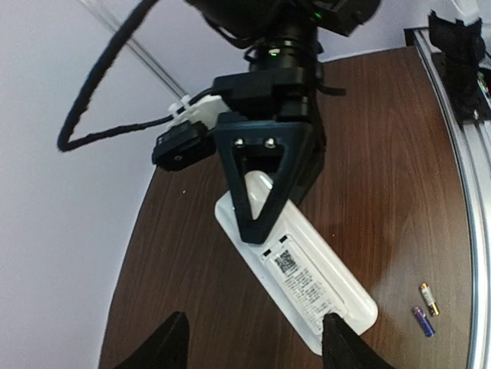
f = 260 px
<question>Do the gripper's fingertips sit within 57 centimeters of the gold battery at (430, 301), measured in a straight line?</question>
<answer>Yes.</answer>
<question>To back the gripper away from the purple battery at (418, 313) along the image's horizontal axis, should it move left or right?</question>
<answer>left</answer>
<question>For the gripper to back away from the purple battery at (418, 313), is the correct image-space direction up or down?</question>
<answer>up</answer>
